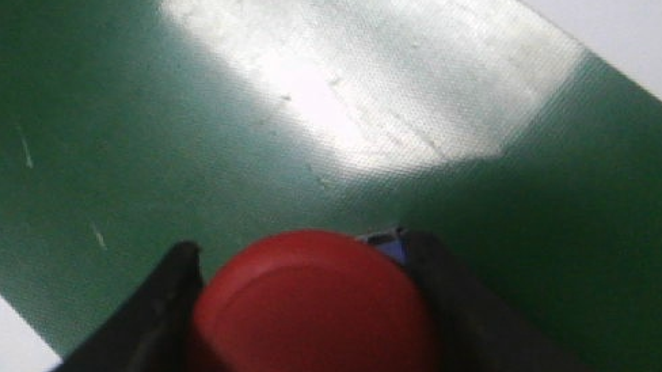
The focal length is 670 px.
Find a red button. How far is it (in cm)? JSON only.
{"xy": [312, 345], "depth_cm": 9.1}
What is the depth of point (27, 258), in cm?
18.6
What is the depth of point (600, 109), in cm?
16.3
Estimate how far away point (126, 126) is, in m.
0.186
